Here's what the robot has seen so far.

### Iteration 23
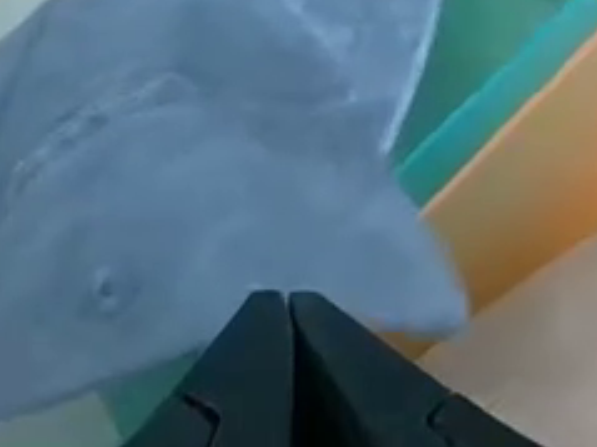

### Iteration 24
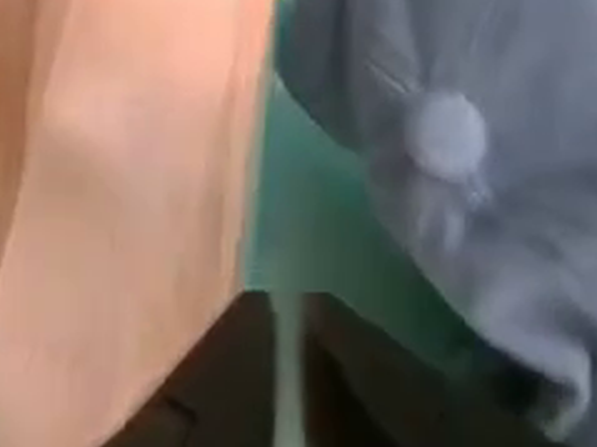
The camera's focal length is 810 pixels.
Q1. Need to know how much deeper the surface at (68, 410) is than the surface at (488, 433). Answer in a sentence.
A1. Relative to the camera, the surface at (68, 410) is deeper than the surface at (488, 433) by 179 millimetres.

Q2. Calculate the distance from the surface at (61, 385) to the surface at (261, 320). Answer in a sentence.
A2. The distance of the surface at (61, 385) from the surface at (261, 320) is about 175 millimetres.

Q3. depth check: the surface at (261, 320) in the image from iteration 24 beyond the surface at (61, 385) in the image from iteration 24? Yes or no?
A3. no

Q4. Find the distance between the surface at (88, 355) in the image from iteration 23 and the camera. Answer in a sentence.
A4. The estimated depth of the surface at (88, 355) in the image from iteration 23 from the camera is 159 millimetres.

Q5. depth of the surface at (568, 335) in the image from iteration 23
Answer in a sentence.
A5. From where the picture was taken, the surface at (568, 335) in the image from iteration 23 is about 181 millimetres away.

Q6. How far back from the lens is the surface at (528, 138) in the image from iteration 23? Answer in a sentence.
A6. The photo places the surface at (528, 138) in the image from iteration 23 at a depth of 203 millimetres.

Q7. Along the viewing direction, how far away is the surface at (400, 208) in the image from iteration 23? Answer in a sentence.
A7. The distance from the camera to the surface at (400, 208) in the image from iteration 23 is 176 millimetres.

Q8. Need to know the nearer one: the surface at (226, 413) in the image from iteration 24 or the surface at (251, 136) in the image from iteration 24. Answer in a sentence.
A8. Between the surface at (226, 413) in the image from iteration 24 and the surface at (251, 136) in the image from iteration 24, the one closer to the camera is the surface at (226, 413) in the image from iteration 24.

